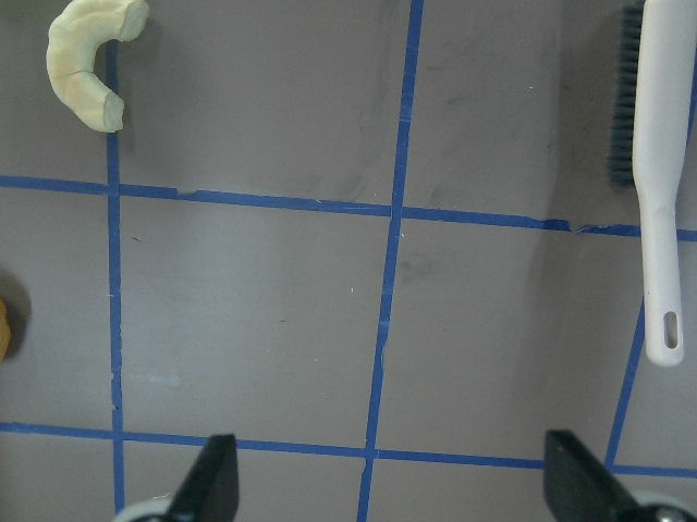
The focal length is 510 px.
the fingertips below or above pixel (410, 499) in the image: above
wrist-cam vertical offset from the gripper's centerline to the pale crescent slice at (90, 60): 190 mm up
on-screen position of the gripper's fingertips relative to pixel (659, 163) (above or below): below
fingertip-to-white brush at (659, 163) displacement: 218 mm to the right, 109 mm up, 233 mm forward
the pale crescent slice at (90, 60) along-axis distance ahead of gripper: 250 mm
